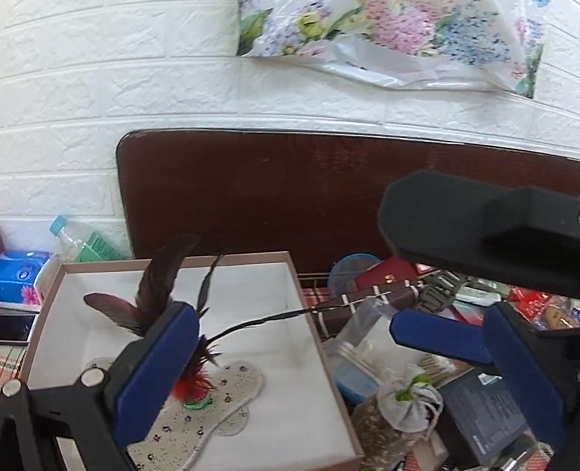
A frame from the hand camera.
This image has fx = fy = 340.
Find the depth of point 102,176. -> Roughly 43.3 centimetres
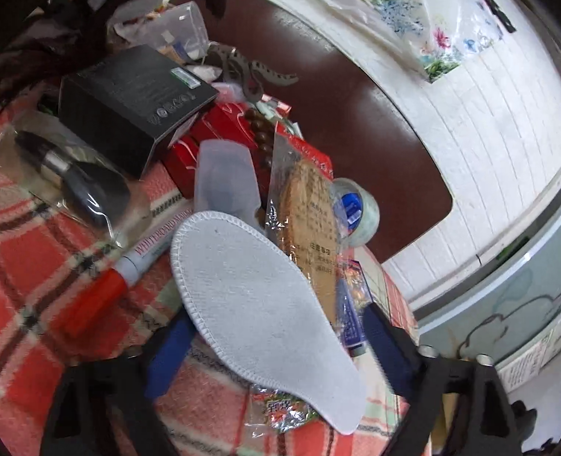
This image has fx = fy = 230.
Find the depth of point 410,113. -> Roughly 36.9 centimetres
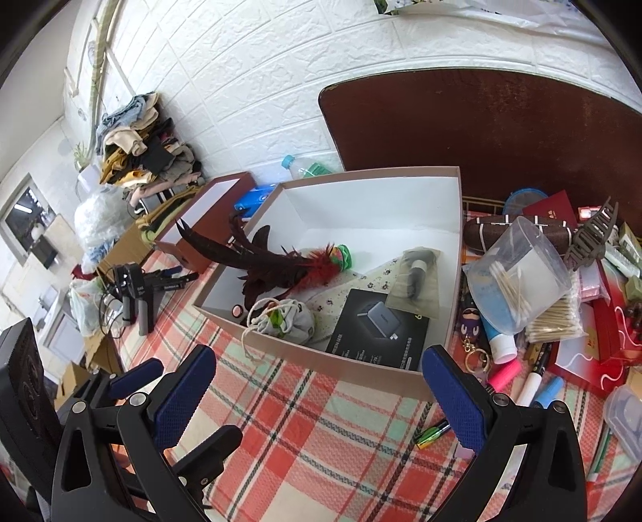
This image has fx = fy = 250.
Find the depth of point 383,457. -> Roughly 19.8 centimetres
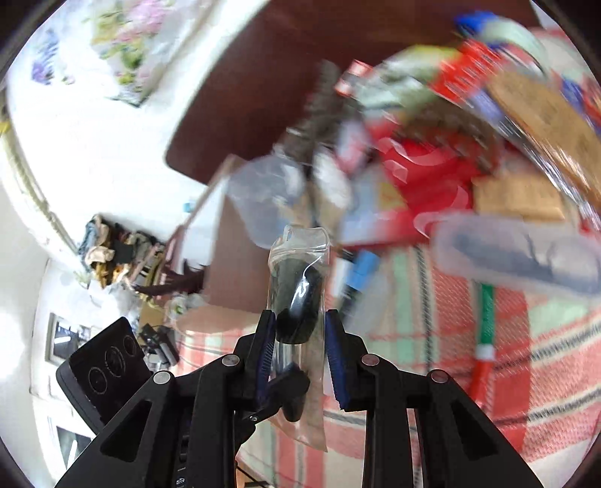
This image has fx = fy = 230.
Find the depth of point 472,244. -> Roughly 13.1 centimetres
